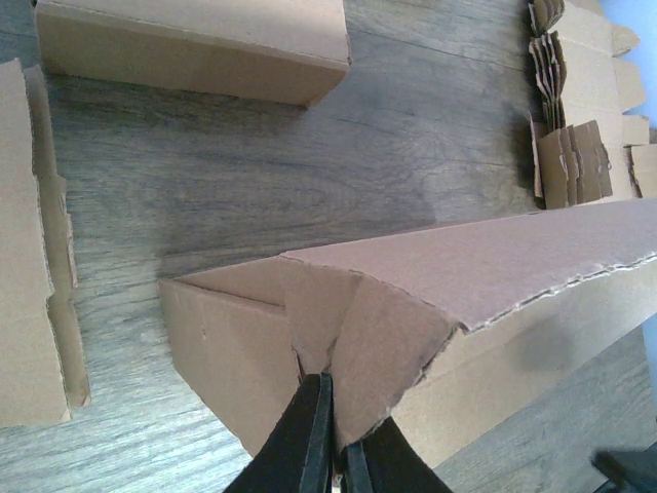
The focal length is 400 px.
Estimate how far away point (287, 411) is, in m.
0.073
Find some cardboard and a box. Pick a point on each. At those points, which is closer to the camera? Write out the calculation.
Cardboard: at (277, 50), depth ~ 25.0 cm
Box: at (44, 380), depth ~ 18.6 cm
Depths: 18.6 < 25.0
Answer: box
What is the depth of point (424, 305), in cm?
6.2
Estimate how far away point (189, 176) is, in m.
0.274
